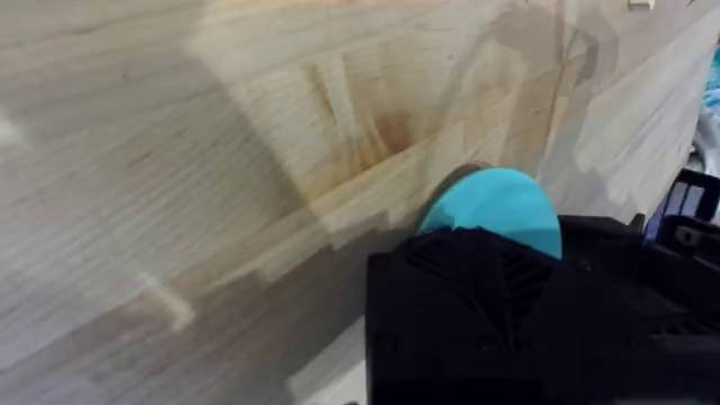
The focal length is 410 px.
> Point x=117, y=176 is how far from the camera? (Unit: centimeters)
About 10.1 centimeters.
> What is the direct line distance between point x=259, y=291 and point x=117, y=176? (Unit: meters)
About 0.060 meters.
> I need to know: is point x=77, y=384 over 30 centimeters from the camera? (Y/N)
N.
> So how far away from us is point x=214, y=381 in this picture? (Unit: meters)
About 0.137 meters.
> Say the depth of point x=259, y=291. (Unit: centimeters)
About 14.1 centimeters.
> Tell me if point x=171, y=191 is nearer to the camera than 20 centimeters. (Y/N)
Y.
